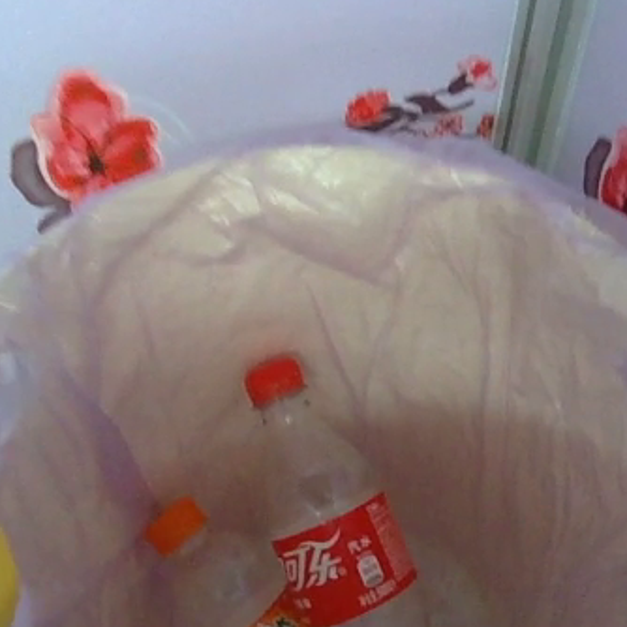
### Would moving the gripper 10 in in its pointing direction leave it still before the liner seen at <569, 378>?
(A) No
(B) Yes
(A) No

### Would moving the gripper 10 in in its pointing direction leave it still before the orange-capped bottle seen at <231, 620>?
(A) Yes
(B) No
(B) No

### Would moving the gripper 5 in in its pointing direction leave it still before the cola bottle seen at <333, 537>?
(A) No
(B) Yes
(B) Yes

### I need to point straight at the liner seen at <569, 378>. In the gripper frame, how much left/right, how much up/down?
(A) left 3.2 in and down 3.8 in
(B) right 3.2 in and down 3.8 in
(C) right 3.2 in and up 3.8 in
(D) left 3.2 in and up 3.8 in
(B) right 3.2 in and down 3.8 in

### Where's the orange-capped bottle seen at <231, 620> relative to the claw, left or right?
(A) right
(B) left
(B) left

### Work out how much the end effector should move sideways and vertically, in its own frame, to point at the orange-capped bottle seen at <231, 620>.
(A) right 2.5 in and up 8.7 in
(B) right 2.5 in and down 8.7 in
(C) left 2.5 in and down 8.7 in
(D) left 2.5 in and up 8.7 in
(C) left 2.5 in and down 8.7 in

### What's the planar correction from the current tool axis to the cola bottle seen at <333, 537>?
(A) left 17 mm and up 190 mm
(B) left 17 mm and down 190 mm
(B) left 17 mm and down 190 mm

